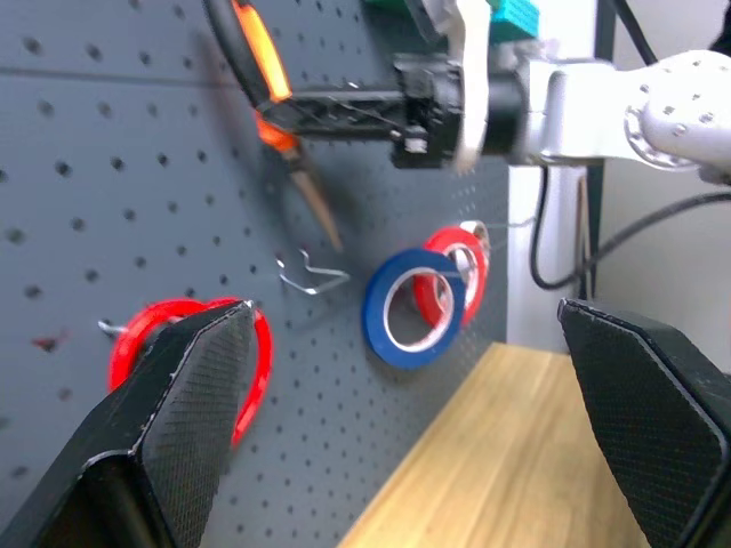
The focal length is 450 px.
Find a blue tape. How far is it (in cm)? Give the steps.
Location: (409, 263)
Edges: (398, 366), (427, 251)
Span in pixels = sqrt((427 - 398)**2 + (366 - 251)**2) = 119 px
Physical span ~ 11.2 cm
Distance from the camera = focal length * physical span / span in pixels = 450 * 11.2 / 119 = 42.4 cm
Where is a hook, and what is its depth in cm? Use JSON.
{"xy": [340, 276], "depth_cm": 35.7}
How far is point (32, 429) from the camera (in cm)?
19.7
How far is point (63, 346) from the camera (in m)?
0.20
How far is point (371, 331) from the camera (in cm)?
39.3
